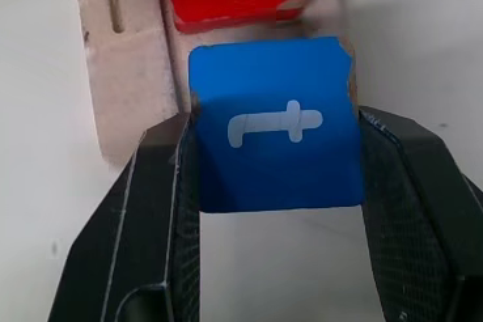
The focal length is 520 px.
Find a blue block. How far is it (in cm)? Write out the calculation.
Position in the image: (276, 121)
Opposite edges: (269, 42), (282, 208)
Apparent size = sqrt((282 - 269)^2 + (208 - 42)^2) = 167 px
True size: about 3.1 cm
Depth = focal length * true size / apparent size = 520 * 3.1 / 167 = 9.7 cm
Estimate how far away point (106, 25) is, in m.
0.144
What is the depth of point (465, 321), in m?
0.061
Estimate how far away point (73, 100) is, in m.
0.142
